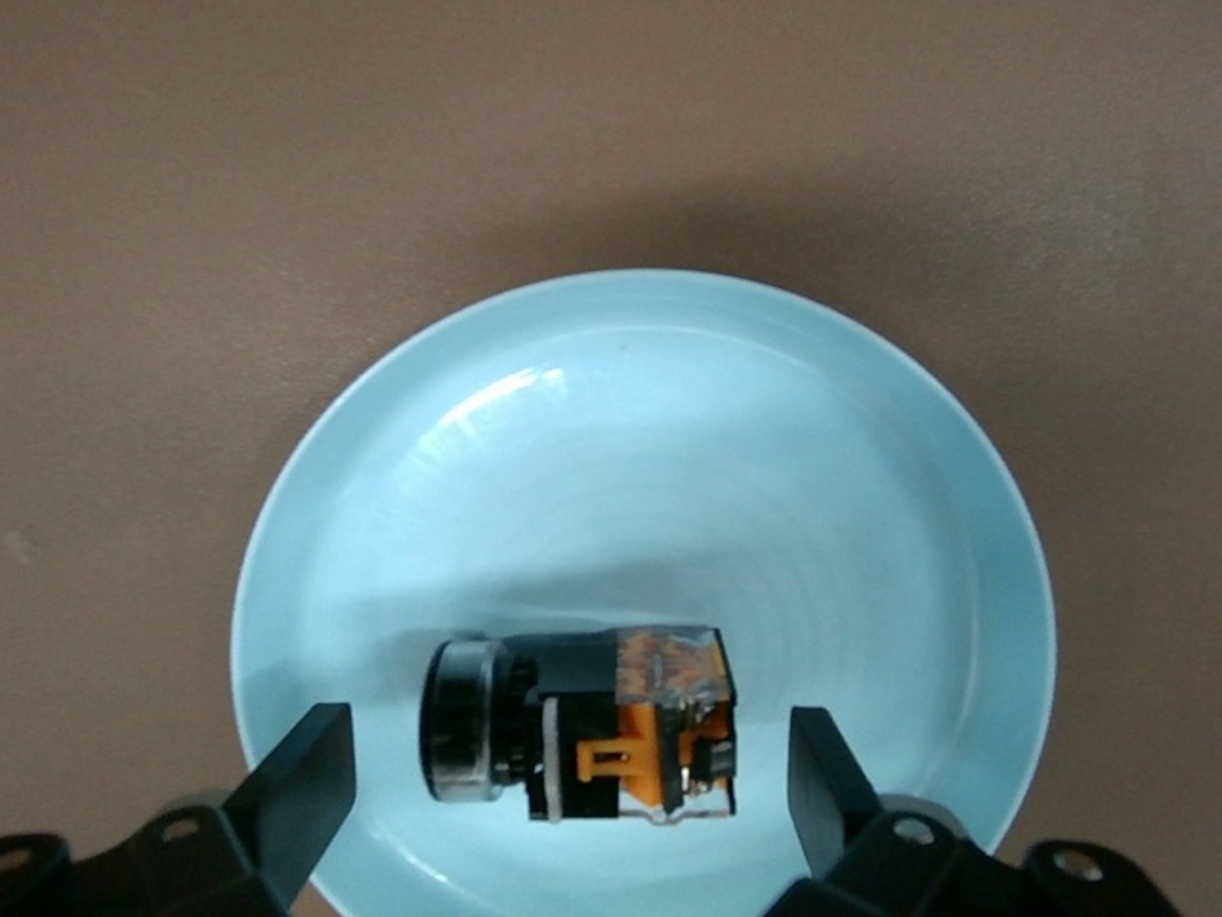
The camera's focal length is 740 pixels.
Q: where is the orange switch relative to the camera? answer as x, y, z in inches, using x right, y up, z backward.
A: (-0.3, -2.1, -5.9)
